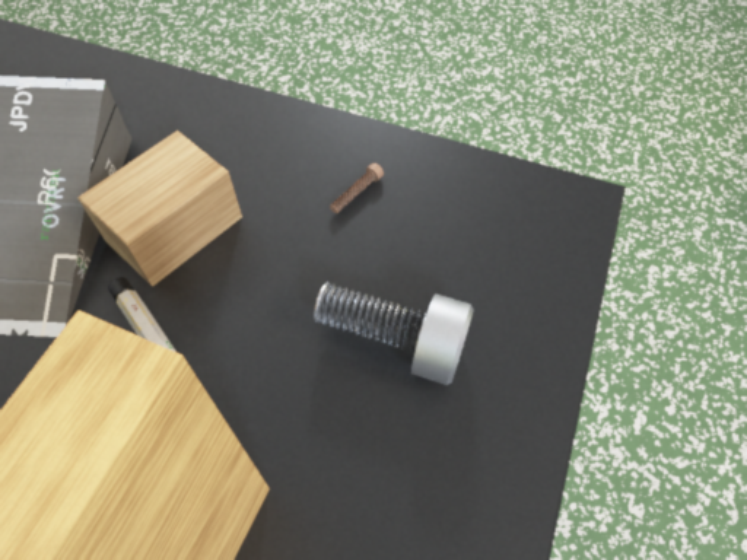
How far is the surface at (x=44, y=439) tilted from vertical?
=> 90°.
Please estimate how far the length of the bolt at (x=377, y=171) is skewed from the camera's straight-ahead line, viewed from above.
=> 40°.
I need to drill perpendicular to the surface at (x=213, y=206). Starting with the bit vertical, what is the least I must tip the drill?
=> 90°.
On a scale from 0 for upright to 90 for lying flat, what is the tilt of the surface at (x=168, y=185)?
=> 90°.
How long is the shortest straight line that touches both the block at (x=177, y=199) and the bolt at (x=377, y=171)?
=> 4.8 centimeters.
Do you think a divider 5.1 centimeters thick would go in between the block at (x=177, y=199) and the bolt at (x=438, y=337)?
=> Yes.
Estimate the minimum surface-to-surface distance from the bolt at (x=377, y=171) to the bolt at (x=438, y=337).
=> 5.6 centimeters.
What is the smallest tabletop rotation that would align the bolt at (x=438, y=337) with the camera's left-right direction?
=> 19°.
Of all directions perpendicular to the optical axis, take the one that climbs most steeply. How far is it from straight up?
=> 59°.
